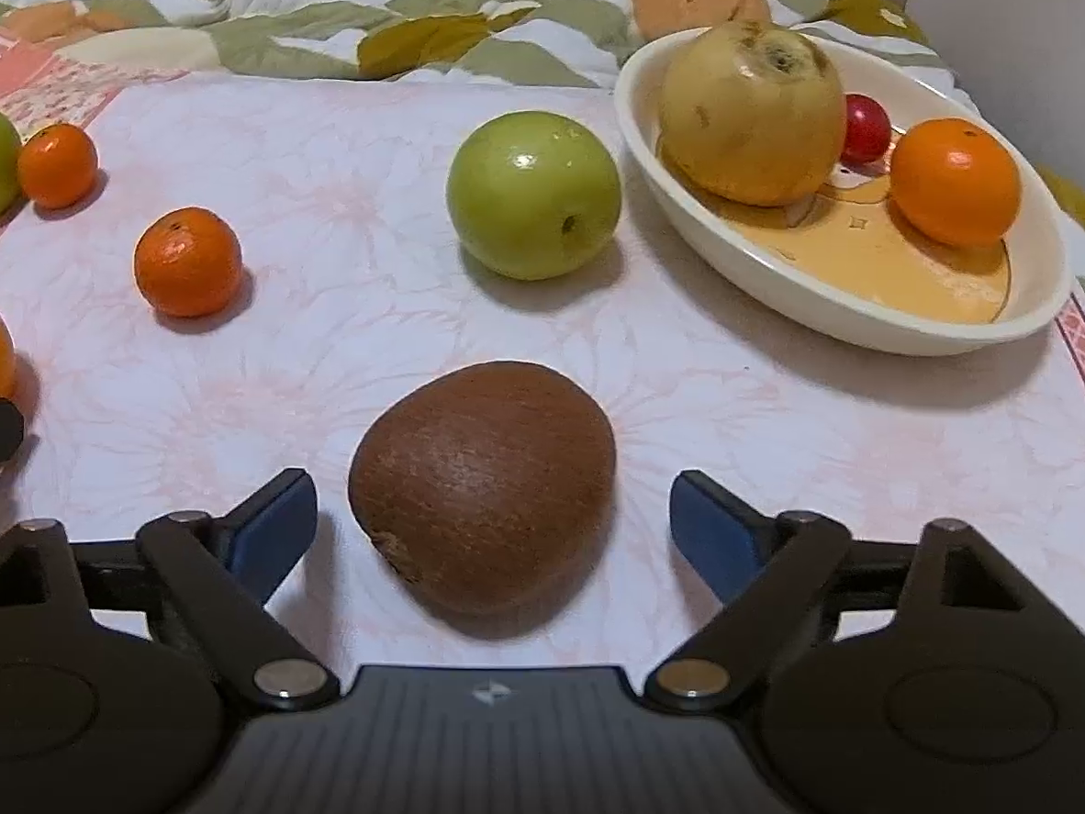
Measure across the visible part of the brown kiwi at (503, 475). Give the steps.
Actual size ≈ 5.0 cm
Opposite edges: (388, 563), (596, 404)
Size in pixels = √((596 - 388)² + (563 - 404)²) = 262 px
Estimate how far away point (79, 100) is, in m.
0.314
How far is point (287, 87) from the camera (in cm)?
30.9
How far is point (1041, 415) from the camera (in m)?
0.185
